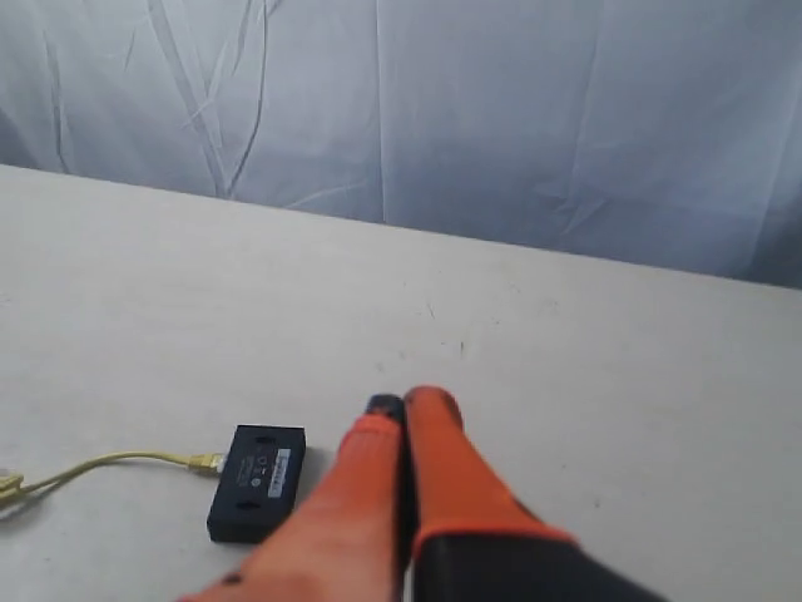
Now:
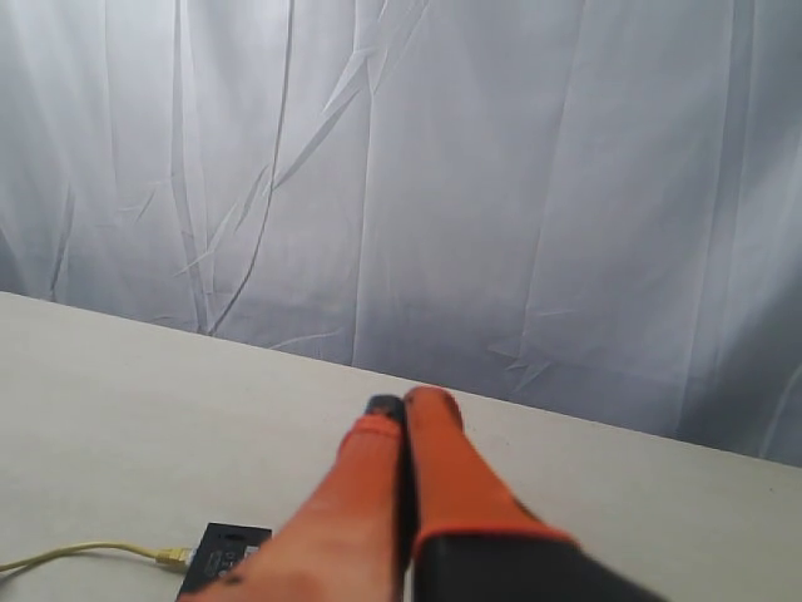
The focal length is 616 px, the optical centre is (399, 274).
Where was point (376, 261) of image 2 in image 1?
[399, 99]
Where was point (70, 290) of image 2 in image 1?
[78, 153]
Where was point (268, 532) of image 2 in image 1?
[300, 430]
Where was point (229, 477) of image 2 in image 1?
[258, 366]
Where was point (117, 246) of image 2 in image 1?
[111, 101]
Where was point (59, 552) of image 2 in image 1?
[93, 462]
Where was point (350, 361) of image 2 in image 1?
[381, 215]
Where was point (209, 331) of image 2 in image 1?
[227, 190]
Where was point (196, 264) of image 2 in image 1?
[199, 115]
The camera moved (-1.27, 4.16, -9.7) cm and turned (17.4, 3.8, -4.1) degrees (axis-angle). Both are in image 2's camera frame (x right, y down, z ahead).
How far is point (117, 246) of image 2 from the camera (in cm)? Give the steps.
Same point in image 1: (111, 101)
Lens distortion: small
Corrected for the turn = (111, 101) rotated by (-17.4, -3.8, 4.1) degrees = (80, 269)
Shift in x = 80 − 117 = -37 px
Pixels from centre = 80 − 399 = -319 px
Depth = (focal length × move right − pixels from centre × move ahead) / shift = (616 × (-1.27) − (-319) × (-9.7)) / (-37) = (-782.32 − 3094.3) / (-37) = -3876.62 / (-37) = 104.8 cm
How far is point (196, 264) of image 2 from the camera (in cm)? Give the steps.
Same point in image 1: (199, 115)
Lens distortion: small
Corrected for the turn = (199, 115) rotated by (-17.4, -3.8, 4.1) degrees = (166, 289)
Shift in x = 166 − 196 = -30 px
Pixels from centre = 166 − 399 = -233 px
Depth = (focal length × move right − pixels from centre × move ahead) / shift = (616 × (-1.27) − (-233) × (-9.7)) / (-30) = (-782.32 − 2260.1) / (-30) = -3042.42 / (-30) = 101.4 cm
